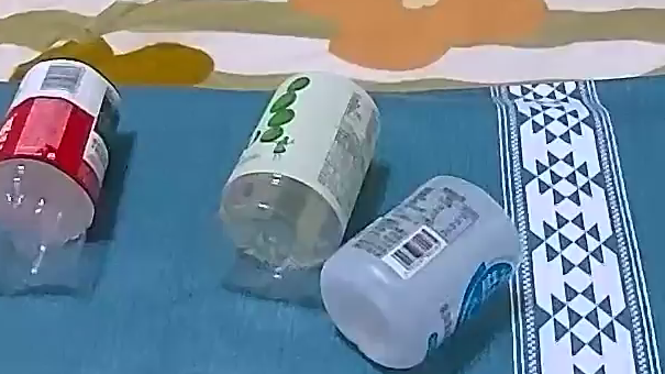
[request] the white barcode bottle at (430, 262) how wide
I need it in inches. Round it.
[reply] 2
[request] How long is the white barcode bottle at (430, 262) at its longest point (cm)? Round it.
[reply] 9
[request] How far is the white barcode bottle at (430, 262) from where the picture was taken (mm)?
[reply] 334
